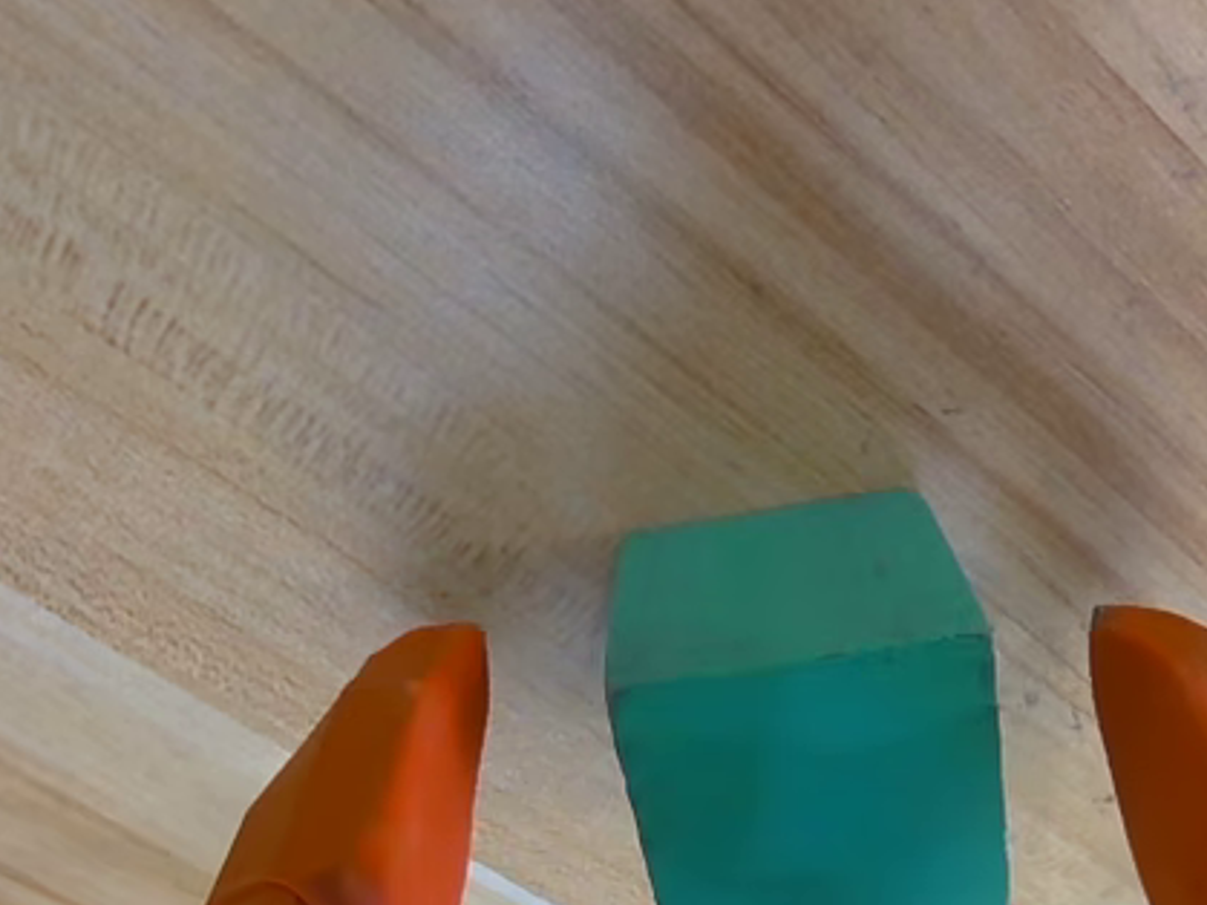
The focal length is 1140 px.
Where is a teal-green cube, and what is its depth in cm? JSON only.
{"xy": [802, 693], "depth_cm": 11.8}
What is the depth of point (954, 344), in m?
0.143
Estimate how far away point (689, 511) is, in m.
0.152
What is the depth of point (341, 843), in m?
0.098
